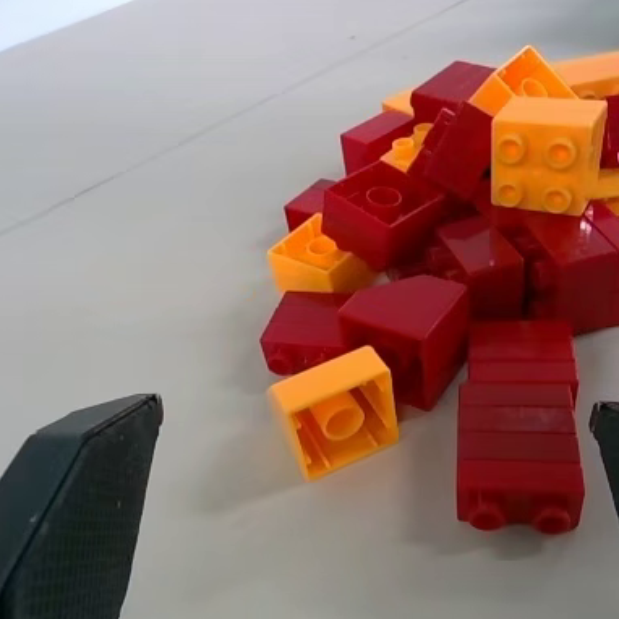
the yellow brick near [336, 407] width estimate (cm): 3.2
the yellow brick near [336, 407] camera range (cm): 17.2
